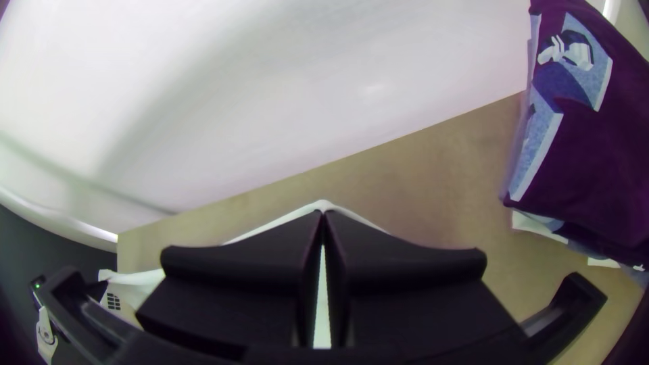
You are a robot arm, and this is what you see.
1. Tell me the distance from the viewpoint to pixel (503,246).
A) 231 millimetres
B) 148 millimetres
B) 148 millimetres
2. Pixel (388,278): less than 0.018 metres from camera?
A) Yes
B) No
B) No
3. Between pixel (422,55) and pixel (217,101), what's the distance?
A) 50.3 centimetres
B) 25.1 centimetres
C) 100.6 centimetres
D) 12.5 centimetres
B) 25.1 centimetres
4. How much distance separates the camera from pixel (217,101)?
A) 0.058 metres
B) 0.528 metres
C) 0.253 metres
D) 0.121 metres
C) 0.253 metres
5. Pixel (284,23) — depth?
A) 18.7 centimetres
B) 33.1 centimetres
A) 18.7 centimetres
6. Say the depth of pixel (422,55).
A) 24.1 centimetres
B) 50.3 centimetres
A) 24.1 centimetres
